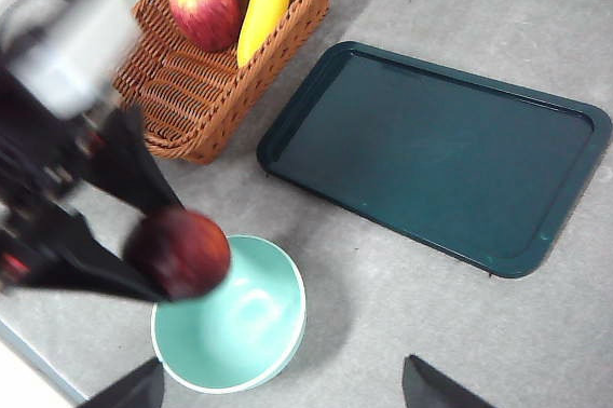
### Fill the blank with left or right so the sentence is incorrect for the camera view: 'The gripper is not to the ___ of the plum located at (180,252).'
Right.

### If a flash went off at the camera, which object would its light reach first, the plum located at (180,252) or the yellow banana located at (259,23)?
The plum.

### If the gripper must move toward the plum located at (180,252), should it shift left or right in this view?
Left.

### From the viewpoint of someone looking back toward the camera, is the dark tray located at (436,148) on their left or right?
Left.

